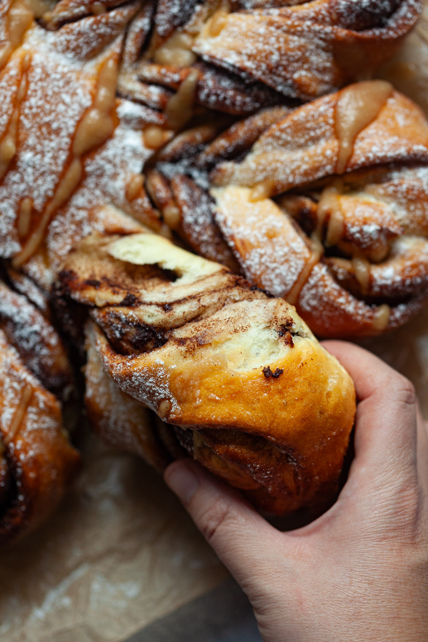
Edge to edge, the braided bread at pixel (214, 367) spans eighty-two millimetres.
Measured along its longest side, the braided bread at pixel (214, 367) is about one hundred forty millimetres.
